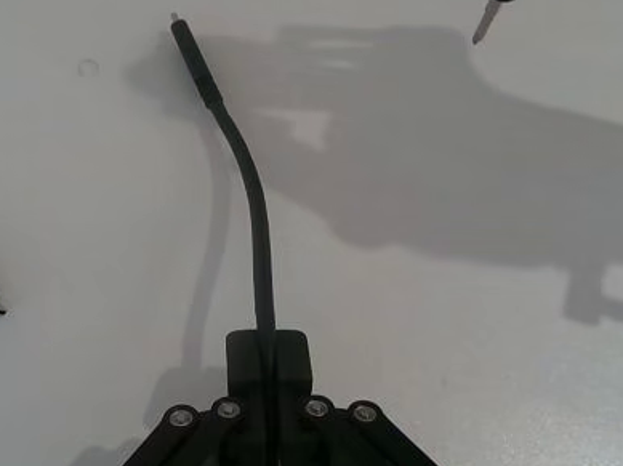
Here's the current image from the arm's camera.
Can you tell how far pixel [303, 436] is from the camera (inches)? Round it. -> ~6 inches.
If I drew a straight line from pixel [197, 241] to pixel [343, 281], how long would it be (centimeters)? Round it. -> ~5 centimeters.
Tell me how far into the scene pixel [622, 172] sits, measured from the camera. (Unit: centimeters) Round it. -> ~27 centimeters.
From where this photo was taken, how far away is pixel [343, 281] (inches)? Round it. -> ~8 inches.
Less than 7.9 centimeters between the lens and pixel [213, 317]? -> No.
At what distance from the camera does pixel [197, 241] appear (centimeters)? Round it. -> ~20 centimeters.
